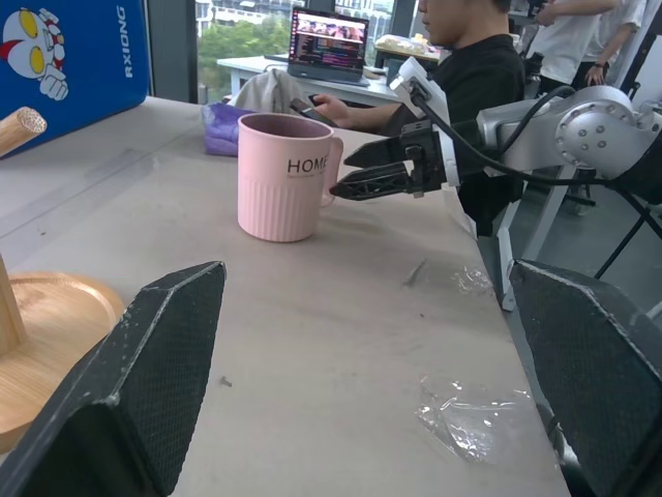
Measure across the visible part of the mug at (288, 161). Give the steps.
Physical size: about 12.0 cm
Opposite edges: (287, 242), (290, 114)
Size in the image = sqrt((290 - 287)^2 + (242 - 114)^2) = 128 px
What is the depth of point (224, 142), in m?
0.512
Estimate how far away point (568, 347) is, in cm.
7.9
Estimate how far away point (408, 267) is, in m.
0.350
